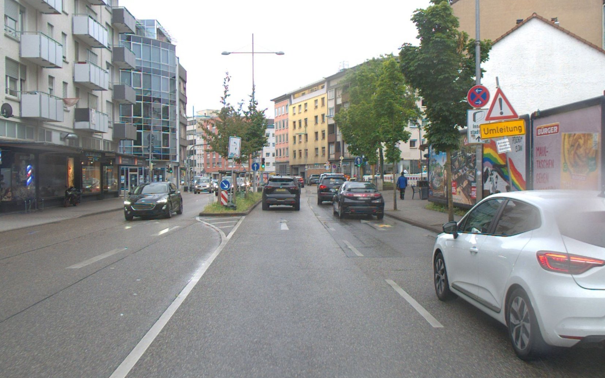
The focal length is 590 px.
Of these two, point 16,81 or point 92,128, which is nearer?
point 16,81

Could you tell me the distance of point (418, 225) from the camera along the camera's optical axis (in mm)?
19190

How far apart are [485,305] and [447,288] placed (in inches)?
50.0

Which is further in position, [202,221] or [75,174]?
[75,174]

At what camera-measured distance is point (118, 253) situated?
11.9 metres

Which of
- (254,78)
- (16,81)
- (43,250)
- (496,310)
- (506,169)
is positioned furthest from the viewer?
(254,78)

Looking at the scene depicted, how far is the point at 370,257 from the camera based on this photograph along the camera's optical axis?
11795 mm

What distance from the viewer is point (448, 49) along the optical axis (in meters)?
18.3

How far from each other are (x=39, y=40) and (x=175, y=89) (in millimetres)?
46707

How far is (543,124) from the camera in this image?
1604 cm

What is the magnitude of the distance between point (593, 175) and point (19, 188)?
25.7 meters

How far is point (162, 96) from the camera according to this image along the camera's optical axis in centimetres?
6642

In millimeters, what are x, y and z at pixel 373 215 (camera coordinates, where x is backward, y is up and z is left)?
(-22927, -970, -2735)

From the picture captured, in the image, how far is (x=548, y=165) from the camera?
15794mm

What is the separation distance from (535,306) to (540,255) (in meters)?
0.41

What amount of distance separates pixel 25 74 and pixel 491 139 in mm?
24257

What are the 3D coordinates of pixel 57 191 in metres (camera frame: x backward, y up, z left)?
(-34.12, -0.11, 14.14)

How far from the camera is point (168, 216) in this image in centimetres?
2437

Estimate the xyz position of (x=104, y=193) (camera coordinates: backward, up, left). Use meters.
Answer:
(-43.02, -0.32, 14.41)

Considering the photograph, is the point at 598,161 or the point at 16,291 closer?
the point at 16,291

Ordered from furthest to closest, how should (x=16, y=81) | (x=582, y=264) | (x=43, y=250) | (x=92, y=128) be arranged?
(x=92, y=128) → (x=16, y=81) → (x=43, y=250) → (x=582, y=264)

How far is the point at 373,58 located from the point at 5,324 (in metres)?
51.6

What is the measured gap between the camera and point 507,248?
5.80 metres
